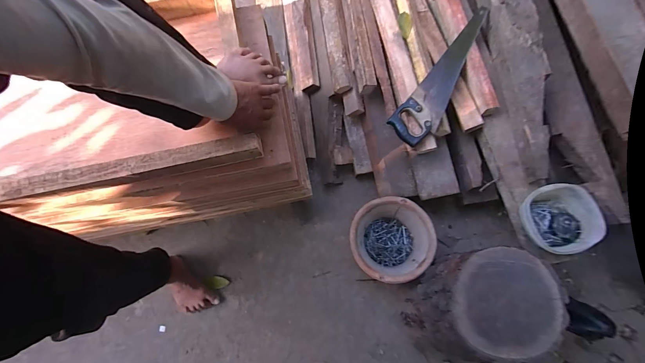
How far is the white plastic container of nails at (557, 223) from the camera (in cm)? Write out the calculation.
Endpoints: (520, 219), (605, 219)
Real size ≈ 22.7 cm
Size in pixels = 605 - 520 = 85 px
Focal length ≈ 310 px
Distance from the camera = focal length × real size / size in pixels = 310 × 22.7 / 85 = 82.8 cm
